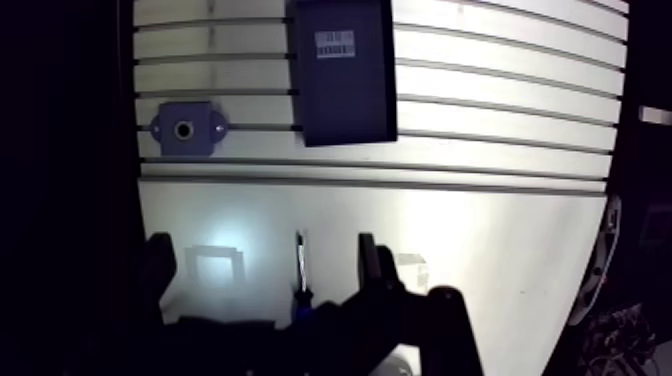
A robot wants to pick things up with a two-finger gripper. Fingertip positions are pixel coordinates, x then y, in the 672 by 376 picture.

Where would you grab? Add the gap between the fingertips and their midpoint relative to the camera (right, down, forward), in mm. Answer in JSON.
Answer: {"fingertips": [[187, 96], [187, 158]], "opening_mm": 90, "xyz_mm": [-206, -100, 512]}

